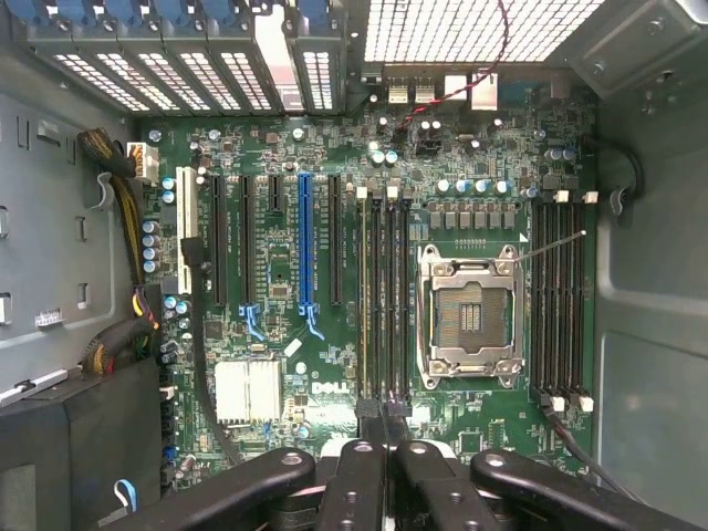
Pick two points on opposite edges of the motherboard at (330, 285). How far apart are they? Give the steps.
Physical size: about 30.8 cm
Edge pixels: (162, 292), (594, 276)
Size in the image = sqrt((594 - 162)^2 + (292 - 276)^2) = 432 px
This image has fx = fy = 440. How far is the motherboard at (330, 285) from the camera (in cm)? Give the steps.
Depth = focal length * physical size / size in the image = 440 * 30.8 / 432 = 31.4 cm
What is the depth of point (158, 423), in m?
0.287
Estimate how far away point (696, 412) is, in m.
0.228
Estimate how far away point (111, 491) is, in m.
0.228
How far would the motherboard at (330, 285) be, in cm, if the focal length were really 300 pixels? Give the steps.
Depth = focal length * physical size / size in the image = 300 * 30.8 / 432 = 21.4 cm
